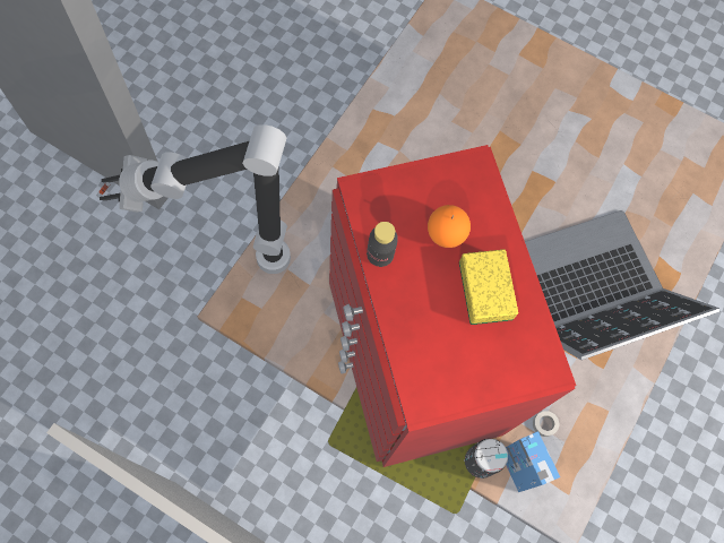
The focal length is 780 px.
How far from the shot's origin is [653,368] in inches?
67.37

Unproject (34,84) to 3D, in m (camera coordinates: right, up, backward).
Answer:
(-0.984, 0.562, -2.329)

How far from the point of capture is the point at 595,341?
1.585m

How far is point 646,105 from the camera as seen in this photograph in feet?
6.357

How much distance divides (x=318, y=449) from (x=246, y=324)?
93.9cm

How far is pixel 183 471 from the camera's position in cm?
246.7

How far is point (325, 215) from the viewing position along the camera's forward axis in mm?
1795

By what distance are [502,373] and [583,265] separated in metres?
0.678

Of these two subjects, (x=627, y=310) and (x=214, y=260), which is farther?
(x=214, y=260)

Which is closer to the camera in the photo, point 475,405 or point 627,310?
point 475,405

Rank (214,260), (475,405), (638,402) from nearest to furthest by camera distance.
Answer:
(475,405)
(638,402)
(214,260)

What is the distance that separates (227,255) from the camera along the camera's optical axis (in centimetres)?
272.1

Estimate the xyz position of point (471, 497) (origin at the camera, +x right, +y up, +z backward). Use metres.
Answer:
(0.345, -0.714, -2.485)

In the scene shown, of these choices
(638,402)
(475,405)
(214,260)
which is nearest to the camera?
(475,405)

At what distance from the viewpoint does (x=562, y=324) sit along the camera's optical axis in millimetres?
1718

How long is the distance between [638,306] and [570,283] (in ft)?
0.491

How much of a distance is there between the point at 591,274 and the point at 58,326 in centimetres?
175.6

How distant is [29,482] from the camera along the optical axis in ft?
7.976

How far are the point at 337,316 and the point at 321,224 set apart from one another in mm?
221

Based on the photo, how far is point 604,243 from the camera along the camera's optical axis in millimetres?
1793

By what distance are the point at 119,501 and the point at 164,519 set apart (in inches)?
6.07

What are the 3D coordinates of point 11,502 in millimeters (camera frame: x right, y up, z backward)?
(-1088, -719, -2408)
